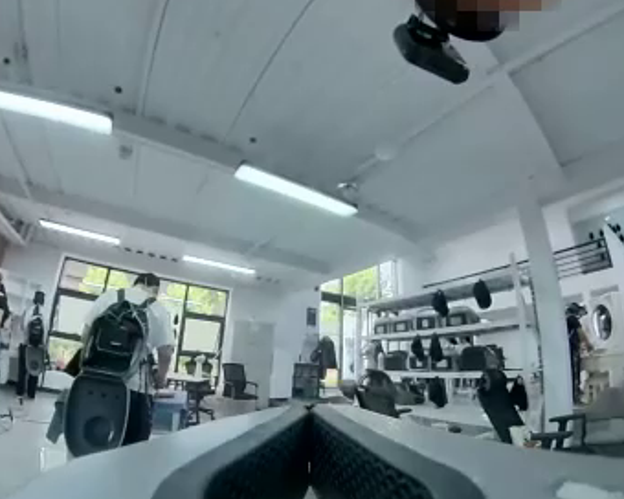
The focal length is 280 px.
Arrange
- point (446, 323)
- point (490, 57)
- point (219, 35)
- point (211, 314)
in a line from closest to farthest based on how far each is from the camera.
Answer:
point (490, 57), point (219, 35), point (446, 323), point (211, 314)

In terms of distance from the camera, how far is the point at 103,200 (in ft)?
10.64

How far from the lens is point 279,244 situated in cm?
444.6

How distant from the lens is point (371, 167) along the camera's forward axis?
2.63 metres

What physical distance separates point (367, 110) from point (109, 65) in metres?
1.96

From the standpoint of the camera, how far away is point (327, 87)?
1832 millimetres

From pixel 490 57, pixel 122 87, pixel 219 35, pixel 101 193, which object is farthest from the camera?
pixel 101 193

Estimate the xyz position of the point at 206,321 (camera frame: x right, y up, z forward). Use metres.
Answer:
(-2.234, -1.520, 5.537)

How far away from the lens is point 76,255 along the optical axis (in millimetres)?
4445

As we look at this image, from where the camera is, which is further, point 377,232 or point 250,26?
point 377,232

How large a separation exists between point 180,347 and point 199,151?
437.5 cm

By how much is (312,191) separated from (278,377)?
15.332 feet

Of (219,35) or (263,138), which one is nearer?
(219,35)

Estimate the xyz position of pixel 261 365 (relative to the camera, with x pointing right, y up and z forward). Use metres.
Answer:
(-1.070, -2.456, 5.510)

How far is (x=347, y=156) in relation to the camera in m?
2.51

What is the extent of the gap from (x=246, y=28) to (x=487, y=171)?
245.2cm

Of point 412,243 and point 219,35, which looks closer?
point 219,35

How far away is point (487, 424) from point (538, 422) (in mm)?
725

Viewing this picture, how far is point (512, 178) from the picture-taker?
8.251ft

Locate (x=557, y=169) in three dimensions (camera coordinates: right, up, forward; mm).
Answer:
(2316, 792, 2094)

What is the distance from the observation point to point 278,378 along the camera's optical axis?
563.4cm

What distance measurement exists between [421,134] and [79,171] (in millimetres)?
3653

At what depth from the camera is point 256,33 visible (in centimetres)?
148.0
